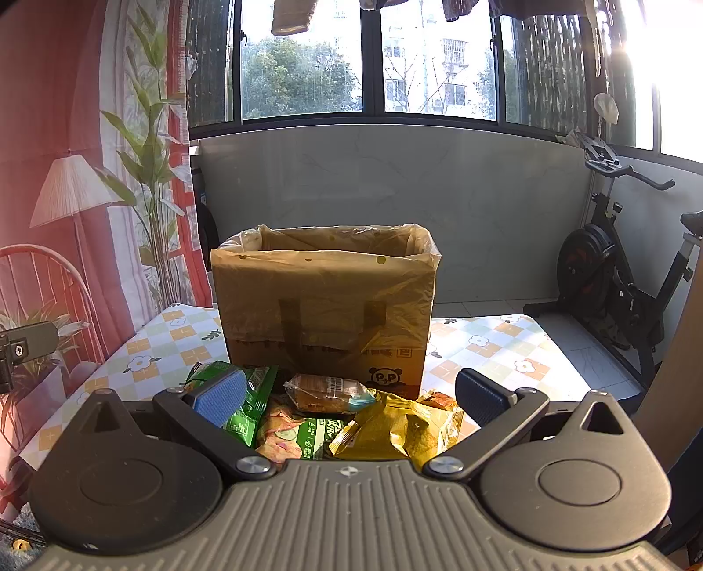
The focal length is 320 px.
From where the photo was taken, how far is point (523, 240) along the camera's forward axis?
1.692 metres

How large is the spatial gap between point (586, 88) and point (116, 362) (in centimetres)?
266.0

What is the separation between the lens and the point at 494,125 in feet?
5.046

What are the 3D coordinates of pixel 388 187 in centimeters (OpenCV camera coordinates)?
(19.5, -51.5, 157.8)

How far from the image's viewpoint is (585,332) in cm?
147.6

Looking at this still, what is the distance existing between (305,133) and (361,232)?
1138 millimetres

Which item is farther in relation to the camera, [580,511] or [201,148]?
[201,148]

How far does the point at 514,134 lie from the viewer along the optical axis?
1.528 m

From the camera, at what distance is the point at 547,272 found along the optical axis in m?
1.769

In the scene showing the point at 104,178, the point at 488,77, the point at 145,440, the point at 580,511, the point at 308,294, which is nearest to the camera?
the point at 580,511

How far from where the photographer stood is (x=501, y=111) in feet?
4.960

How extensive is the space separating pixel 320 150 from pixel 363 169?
23.2 cm

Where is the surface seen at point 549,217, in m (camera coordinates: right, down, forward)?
(1.170, -0.426, 1.630)

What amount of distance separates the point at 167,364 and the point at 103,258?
28.7cm

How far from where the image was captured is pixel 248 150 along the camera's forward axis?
58.39 inches

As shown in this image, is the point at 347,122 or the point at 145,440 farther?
the point at 347,122

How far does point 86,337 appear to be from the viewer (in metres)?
0.522

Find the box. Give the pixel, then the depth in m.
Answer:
(325,299), 0.413 m
